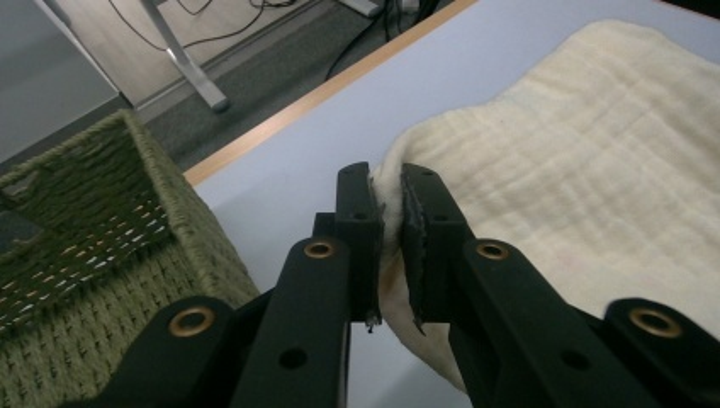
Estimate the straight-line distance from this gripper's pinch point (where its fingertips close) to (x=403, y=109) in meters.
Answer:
0.264

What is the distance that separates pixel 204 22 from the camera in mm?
1695

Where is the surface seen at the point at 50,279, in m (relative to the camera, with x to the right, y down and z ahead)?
(-0.231, 0.056, 0.272)

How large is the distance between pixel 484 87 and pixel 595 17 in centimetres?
15.8

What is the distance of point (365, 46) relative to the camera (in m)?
1.501

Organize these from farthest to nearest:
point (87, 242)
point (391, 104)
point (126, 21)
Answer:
1. point (126, 21)
2. point (391, 104)
3. point (87, 242)

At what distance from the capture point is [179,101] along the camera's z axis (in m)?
1.442

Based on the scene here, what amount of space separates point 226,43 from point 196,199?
63.91 inches

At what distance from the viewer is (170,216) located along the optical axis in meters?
0.177

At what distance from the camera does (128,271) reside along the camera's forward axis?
29.7 centimetres

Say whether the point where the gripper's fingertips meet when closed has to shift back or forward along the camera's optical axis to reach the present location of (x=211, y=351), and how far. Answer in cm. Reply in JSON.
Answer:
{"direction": "back", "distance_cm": 5.7}

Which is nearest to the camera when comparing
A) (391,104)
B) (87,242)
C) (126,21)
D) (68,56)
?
(87,242)

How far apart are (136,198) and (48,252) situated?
0.067m

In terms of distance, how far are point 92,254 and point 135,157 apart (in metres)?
0.092

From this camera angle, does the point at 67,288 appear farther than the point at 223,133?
No

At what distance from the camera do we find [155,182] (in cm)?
19.0

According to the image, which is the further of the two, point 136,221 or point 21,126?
point 21,126

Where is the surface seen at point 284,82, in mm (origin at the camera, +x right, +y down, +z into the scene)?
(-296, -475, 1436)

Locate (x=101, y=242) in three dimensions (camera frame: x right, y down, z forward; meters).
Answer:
(-0.197, 0.029, 0.278)

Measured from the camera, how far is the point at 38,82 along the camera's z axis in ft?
3.938

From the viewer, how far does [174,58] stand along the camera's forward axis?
5.067 feet

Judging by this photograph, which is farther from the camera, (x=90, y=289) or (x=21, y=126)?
(x=21, y=126)

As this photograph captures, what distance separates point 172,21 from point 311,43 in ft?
2.395

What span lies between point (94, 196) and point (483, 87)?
33.7 centimetres

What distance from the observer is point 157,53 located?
5.349ft

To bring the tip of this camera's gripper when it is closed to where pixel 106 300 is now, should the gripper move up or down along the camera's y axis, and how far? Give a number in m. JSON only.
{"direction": "down", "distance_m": 0.073}

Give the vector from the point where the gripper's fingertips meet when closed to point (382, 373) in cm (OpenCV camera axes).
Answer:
(0.5, 10.6, 12.5)
